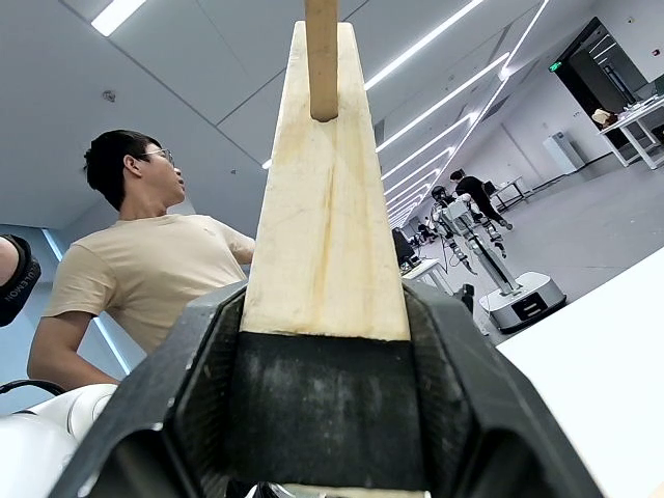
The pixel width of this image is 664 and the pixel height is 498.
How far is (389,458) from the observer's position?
0.211ft

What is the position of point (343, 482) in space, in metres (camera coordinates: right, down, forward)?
(0.003, 0.043, 0.063)

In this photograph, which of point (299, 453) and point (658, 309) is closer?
point (299, 453)

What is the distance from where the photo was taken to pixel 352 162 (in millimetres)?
101

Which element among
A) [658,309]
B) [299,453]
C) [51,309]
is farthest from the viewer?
[51,309]

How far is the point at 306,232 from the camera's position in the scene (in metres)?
0.088

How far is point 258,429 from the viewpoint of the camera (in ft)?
0.222

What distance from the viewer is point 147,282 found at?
2.752ft

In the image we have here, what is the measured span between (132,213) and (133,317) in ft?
1.018

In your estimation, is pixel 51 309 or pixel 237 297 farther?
pixel 51 309

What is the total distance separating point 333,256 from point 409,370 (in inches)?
1.31

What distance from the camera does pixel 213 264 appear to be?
93.2 cm

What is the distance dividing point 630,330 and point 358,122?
51.6cm

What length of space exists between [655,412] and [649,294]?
9.89 inches

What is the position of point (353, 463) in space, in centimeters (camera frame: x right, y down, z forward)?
(0.5, 4.0, 6.4)

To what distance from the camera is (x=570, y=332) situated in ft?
1.639

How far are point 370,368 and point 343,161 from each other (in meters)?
0.065

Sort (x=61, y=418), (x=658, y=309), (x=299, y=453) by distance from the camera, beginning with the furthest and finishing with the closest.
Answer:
(x=658, y=309), (x=61, y=418), (x=299, y=453)

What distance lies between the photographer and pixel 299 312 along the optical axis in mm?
75

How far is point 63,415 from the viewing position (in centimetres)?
23.5

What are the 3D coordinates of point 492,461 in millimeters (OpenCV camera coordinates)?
(31, 36, 59)

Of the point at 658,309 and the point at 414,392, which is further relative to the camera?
the point at 658,309
